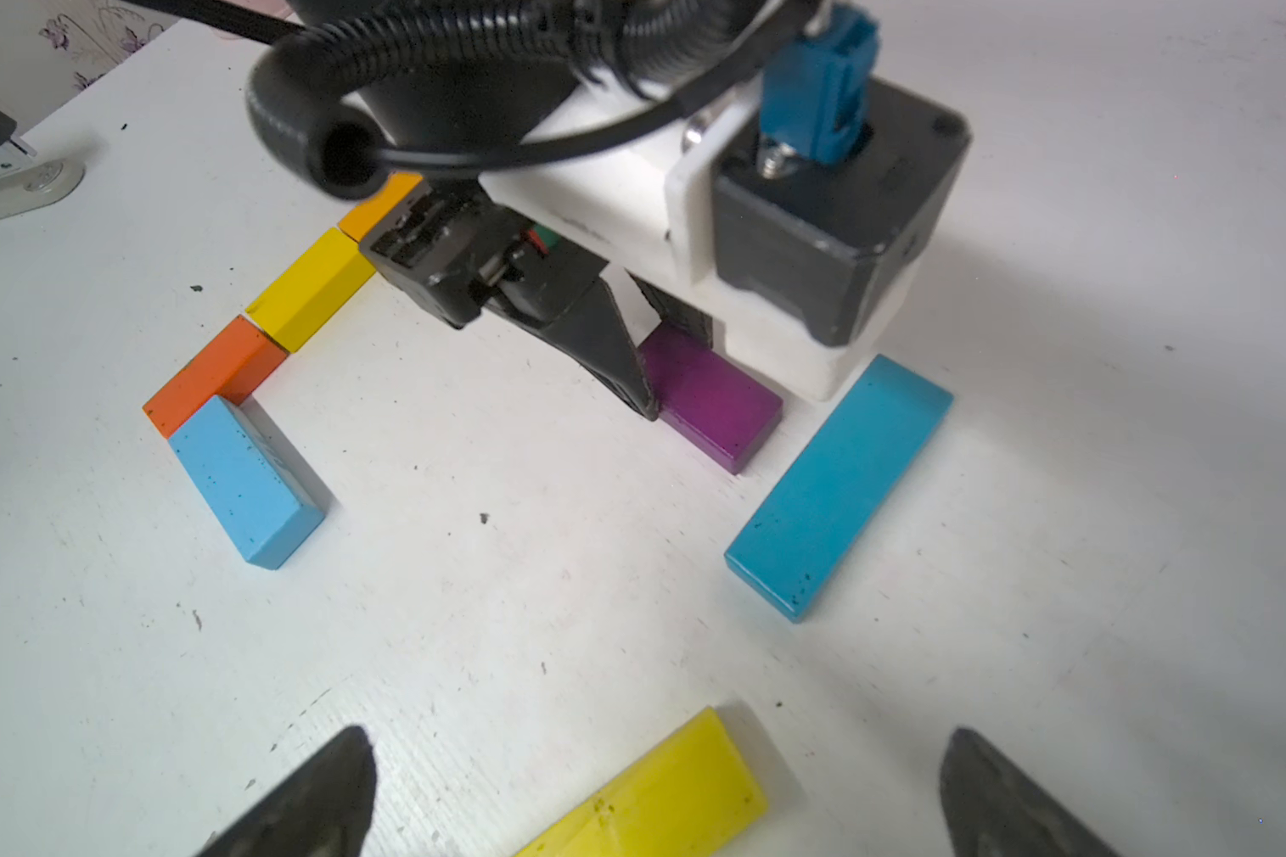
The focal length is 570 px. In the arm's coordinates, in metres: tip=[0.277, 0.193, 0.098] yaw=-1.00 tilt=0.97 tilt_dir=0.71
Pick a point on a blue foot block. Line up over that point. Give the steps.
Blue foot block: at (811, 516)
Spot straight below the gripper: (698, 763)
Error right in the image ≈ 0.040 m
Error up in the image ≈ 0.067 m
Image right, in the arm's axes = (cos(yaw), sin(yaw)) = (cos(-1.00), sin(-1.00)) = (0.540, -0.841)
Image up, in the arm's axes = (-sin(yaw), cos(yaw)) = (0.841, 0.540)
Move = error right * image right + error up * image up = 0.040 * (0.540, -0.841) + 0.067 * (0.841, 0.540) = (0.078, 0.003) m
Goal = tip + move = (0.277, 0.193) + (0.078, 0.003) = (0.355, 0.196) m
Distance to move = sqrt(0.078^2 + 0.003^2) = 0.078 m
Lined up before moving (within 0.02 m)? 0.078 >= 0.02, so no
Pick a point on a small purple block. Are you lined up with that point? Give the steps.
Small purple block: at (721, 406)
Spot straight below the gripper: (698, 763)
Error right in the image ≈ 0.013 m
Error up in the image ≈ 0.108 m
Image right, in the arm's axes = (cos(yaw), sin(yaw)) = (cos(-1.00), sin(-1.00)) = (0.540, -0.841)
Image up, in the arm's axes = (-sin(yaw), cos(yaw)) = (0.841, 0.540)
Move = error right * image right + error up * image up = 0.013 * (0.540, -0.841) + 0.108 * (0.841, 0.540) = (0.098, 0.047) m
Goal = tip + move = (0.277, 0.193) + (0.098, 0.047) = (0.375, 0.240) m
Distance to move = sqrt(0.098^2 + 0.047^2) = 0.109 m
Lined up (within 0.02 m)? 0.109 >= 0.02, so no
